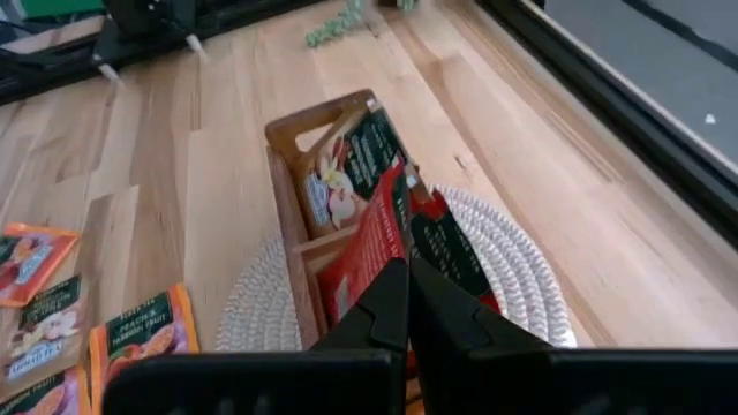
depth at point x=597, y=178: 0.244 metres
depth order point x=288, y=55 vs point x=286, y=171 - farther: point x=288, y=55
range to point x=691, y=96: 1.370 metres
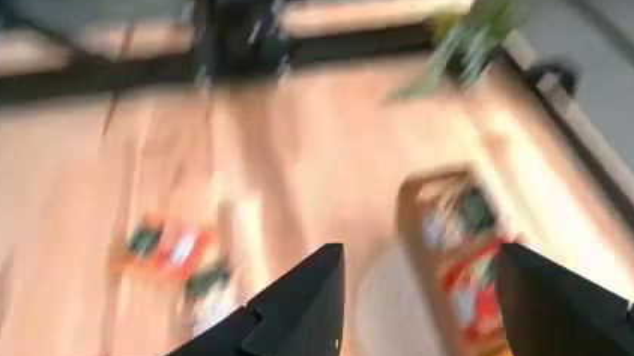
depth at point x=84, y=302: 0.465 metres
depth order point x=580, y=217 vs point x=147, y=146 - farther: point x=147, y=146
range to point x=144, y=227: 0.517 metres
